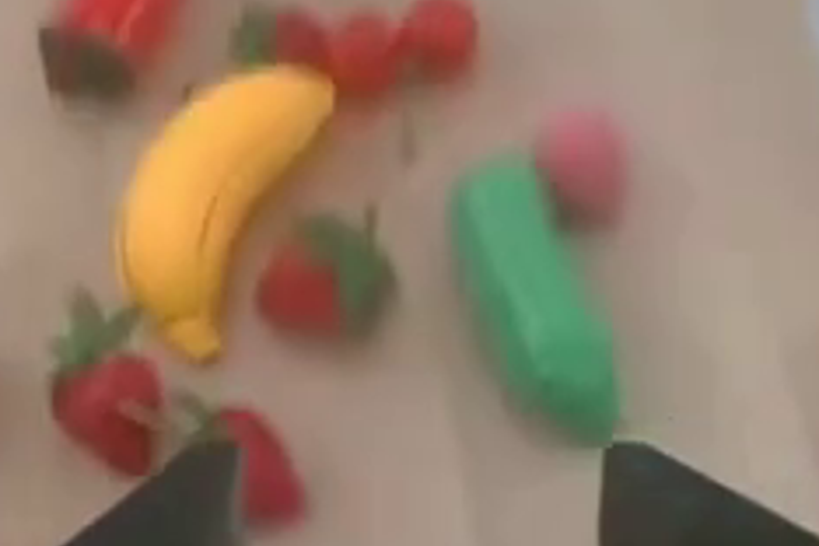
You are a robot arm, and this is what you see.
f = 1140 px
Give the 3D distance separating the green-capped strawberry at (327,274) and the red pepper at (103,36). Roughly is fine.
about 0.12 metres
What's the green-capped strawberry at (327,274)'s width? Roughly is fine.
about 0.04 metres
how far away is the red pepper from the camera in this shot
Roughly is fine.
about 0.37 metres
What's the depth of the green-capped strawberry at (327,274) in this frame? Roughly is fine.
about 0.32 metres
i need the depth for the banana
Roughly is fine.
about 0.35 metres
